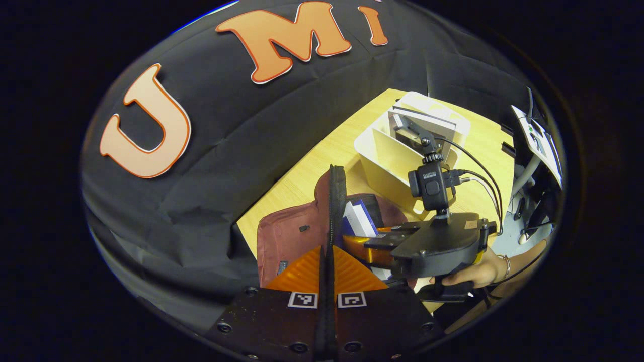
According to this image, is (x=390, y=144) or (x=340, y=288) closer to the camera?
(x=340, y=288)

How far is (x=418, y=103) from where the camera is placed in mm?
391

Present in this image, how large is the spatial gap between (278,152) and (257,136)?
12.6 centimetres

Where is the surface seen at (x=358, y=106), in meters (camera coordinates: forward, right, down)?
(0.706, 0.186, -0.439)

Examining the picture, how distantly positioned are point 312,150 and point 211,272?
71.2cm

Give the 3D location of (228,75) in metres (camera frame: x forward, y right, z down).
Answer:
(0.229, -0.203, -0.268)

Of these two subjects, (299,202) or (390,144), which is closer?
(390,144)

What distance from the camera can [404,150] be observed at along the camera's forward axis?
353mm

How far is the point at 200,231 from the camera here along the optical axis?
0.43m

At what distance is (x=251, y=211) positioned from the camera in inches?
25.19

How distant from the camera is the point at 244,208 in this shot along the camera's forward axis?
0.61 metres

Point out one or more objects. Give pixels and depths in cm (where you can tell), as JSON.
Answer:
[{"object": "wooden table", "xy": [302, 171], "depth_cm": 65.2}, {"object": "schoolbag", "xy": [294, 234]}]

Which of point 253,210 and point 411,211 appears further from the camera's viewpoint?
point 253,210

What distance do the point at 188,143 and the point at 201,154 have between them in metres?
0.05

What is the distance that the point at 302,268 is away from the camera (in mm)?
102

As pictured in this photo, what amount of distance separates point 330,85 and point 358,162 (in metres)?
0.34

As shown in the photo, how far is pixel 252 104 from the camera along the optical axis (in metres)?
0.33

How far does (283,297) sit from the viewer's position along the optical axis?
6.2cm
